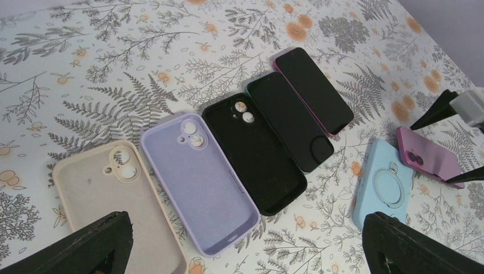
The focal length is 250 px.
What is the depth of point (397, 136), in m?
0.40
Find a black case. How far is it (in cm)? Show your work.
Location: (271, 176)
Edges: (224, 100), (288, 203)
Size in the image = √((288 − 224)² + (203 − 100)²) = 121 px
Real size ≈ 15.3 cm
Depth = focal length × real size ÷ size in the image = 250 × 15.3 ÷ 121 = 31.6 cm
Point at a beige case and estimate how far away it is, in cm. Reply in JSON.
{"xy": [95, 193], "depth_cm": 23.7}
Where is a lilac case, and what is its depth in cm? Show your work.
Location: (210, 199)
Edges: (164, 123), (235, 241)
Size in the image = √((235 − 164)² + (241 − 123)²) = 138 px
Real size ≈ 15.2 cm
Depth = focal length × real size ÷ size in the image = 250 × 15.2 ÷ 138 = 27.5 cm
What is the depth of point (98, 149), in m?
0.25
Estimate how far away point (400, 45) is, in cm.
53.5
